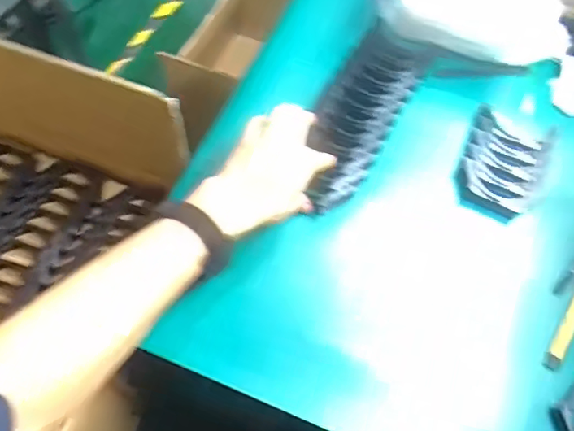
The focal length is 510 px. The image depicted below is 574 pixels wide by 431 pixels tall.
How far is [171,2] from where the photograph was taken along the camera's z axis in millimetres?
1626

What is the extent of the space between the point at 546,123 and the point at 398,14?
234 mm

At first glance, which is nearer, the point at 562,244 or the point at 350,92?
the point at 562,244

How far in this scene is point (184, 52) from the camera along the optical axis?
3.299ft

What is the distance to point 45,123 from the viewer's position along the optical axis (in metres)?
0.880

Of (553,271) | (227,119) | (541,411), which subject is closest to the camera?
(541,411)

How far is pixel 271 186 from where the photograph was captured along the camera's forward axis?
0.465m

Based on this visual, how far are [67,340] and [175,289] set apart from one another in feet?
0.270

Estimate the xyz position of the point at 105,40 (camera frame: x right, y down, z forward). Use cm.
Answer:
(-58.1, -56.0, 161.9)

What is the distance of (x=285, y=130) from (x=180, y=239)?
0.173m

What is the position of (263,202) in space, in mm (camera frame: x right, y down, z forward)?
(-21, -12, 449)

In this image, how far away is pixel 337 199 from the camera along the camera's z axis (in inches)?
21.16

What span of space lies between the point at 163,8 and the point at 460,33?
1229 mm

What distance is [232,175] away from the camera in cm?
45.5

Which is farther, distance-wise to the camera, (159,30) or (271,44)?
(159,30)

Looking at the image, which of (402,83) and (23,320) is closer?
(23,320)

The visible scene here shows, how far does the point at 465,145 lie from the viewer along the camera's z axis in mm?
588

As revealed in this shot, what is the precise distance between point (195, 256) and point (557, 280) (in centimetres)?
37.3

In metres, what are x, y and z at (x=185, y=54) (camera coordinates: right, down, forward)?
(-0.202, -0.320, 1.009)

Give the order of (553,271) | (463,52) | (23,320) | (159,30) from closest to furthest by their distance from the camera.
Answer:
(23,320) → (553,271) → (463,52) → (159,30)

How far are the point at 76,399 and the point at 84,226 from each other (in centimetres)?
34.9

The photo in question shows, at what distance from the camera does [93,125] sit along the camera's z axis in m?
0.937

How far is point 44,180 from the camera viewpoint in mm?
643
